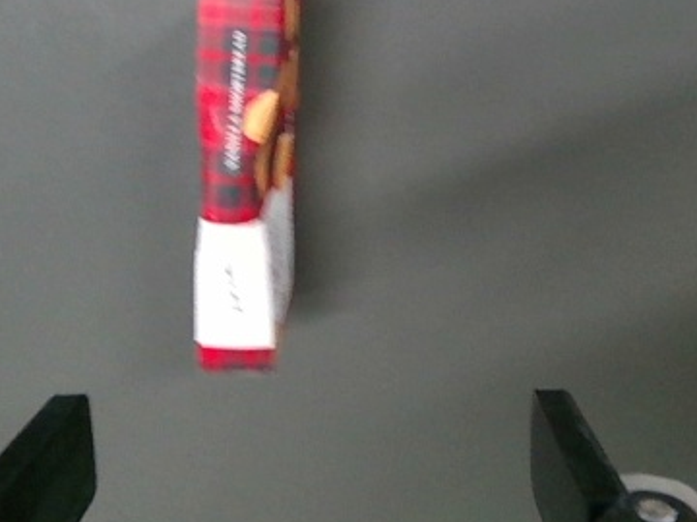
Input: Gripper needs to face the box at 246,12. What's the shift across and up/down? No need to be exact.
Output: Left by 4 cm and up by 9 cm.
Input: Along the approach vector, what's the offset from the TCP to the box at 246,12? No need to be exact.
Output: Approx. 21 cm.
